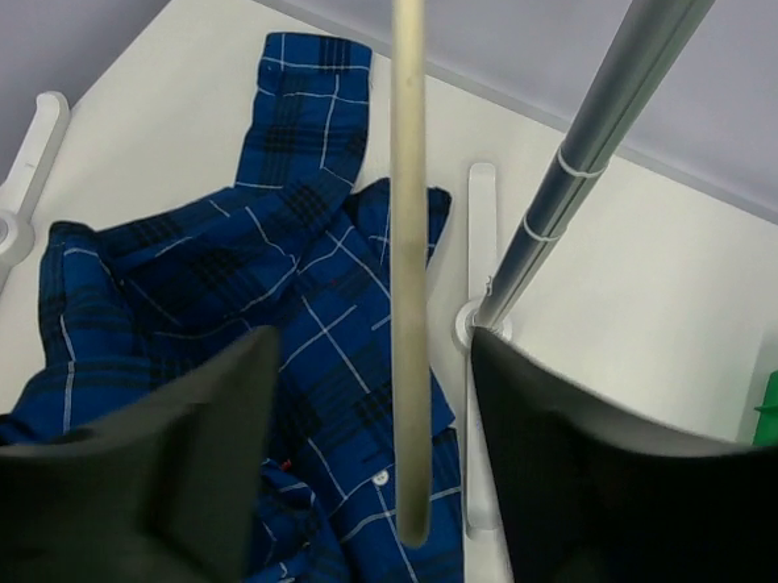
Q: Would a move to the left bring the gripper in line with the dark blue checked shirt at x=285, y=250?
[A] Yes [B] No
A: A
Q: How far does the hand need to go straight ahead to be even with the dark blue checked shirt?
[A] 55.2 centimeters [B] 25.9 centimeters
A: B
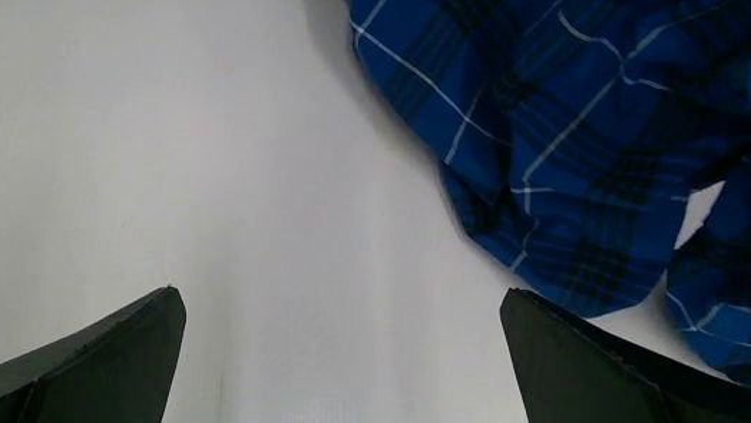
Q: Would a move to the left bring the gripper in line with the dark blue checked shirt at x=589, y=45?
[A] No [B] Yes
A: A
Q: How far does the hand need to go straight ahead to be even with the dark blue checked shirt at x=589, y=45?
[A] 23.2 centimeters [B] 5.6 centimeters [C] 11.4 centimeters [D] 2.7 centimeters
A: A
